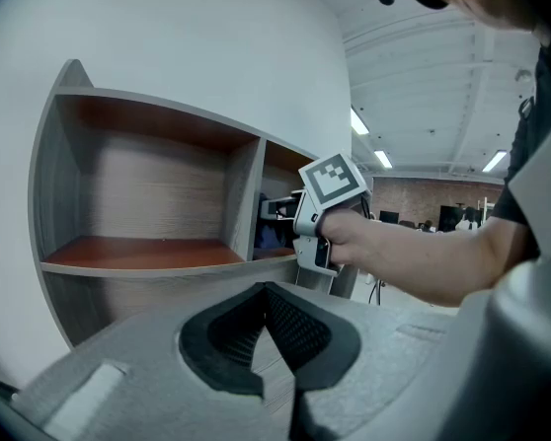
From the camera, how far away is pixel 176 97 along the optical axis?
0.217 metres

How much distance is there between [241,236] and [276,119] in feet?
1.174

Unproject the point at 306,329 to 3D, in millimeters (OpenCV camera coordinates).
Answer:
(17, 57, 68)

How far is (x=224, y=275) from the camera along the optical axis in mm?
365

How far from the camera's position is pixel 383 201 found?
445.9 centimetres

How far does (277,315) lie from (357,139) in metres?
4.143

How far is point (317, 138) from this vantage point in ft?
1.684

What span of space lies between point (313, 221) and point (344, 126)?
0.727m

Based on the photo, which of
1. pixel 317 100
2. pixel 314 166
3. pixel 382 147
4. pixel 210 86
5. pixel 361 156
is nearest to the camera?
pixel 314 166

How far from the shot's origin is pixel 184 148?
0.254 meters

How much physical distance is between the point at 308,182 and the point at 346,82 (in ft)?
3.232

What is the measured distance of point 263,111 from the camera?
35.4 cm

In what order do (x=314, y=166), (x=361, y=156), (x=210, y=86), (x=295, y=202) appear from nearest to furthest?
(x=314, y=166) → (x=295, y=202) → (x=210, y=86) → (x=361, y=156)

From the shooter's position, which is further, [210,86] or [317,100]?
[317,100]

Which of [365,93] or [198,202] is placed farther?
[365,93]

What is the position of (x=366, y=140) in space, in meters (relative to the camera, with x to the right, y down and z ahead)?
(2.196, -1.868, 2.969)

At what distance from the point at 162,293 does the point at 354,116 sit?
2561 mm

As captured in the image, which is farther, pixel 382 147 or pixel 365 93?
pixel 382 147

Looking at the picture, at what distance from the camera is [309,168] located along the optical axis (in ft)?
0.614

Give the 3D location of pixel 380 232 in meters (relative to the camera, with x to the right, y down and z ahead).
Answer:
(0.133, 0.016, 0.168)

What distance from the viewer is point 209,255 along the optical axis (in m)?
0.240

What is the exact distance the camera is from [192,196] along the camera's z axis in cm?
28.3

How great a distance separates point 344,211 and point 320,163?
0.228 feet
